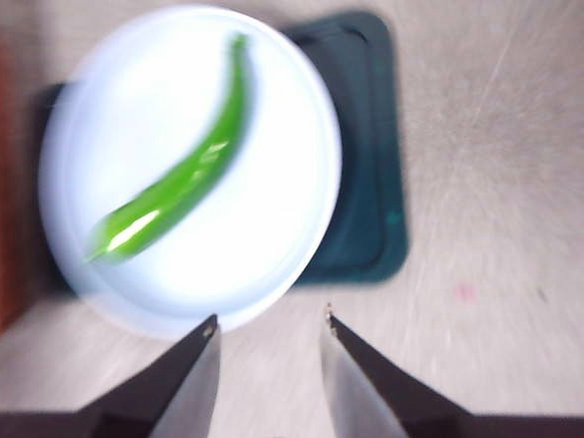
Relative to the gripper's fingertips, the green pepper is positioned 5.5 centimeters to the left, 0.9 centimeters up and 15.3 centimeters forward.
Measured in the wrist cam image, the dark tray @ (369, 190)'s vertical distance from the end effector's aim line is 0.5 centimeters up.
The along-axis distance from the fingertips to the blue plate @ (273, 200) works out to 15.7 centimeters.
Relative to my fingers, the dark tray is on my right.
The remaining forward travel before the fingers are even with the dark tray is 14.4 centimeters.
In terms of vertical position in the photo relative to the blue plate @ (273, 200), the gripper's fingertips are further down.
